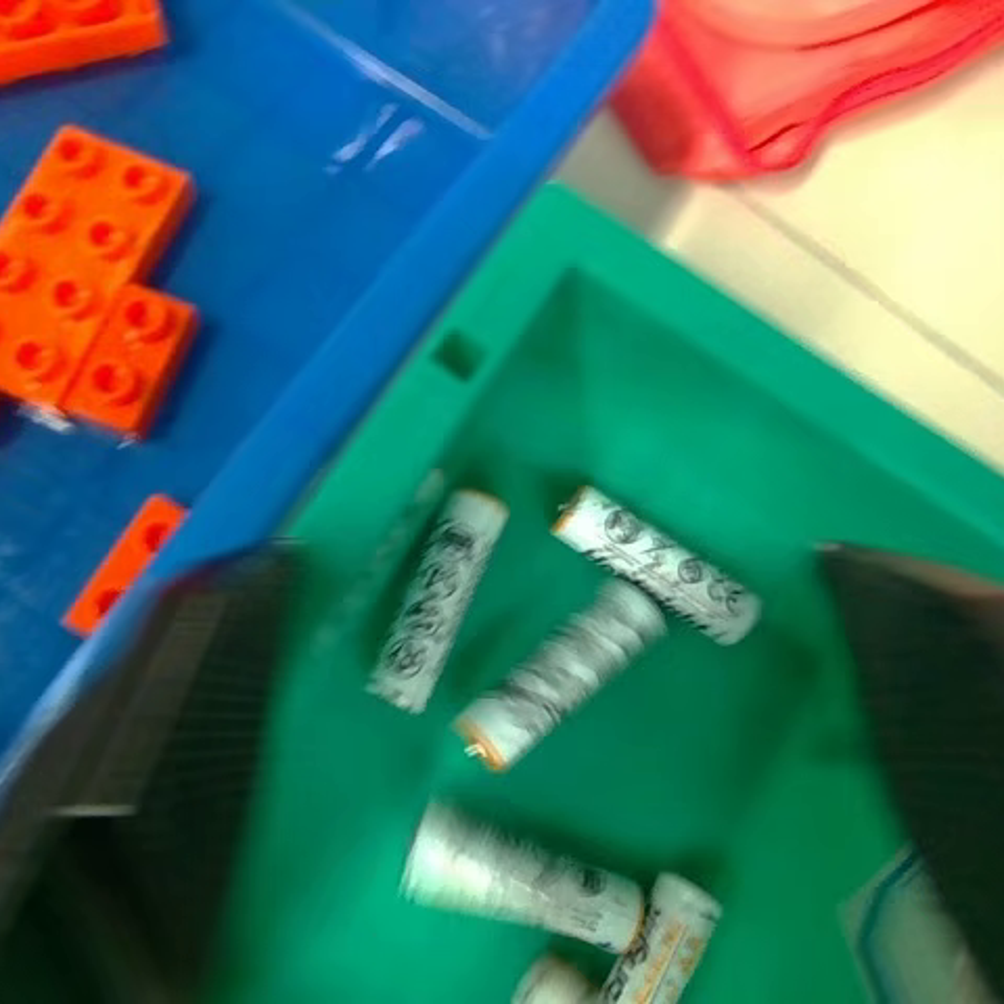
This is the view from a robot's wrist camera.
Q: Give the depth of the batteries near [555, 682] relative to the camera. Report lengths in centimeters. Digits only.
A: 17.5
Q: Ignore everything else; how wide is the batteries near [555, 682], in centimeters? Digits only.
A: 1.4
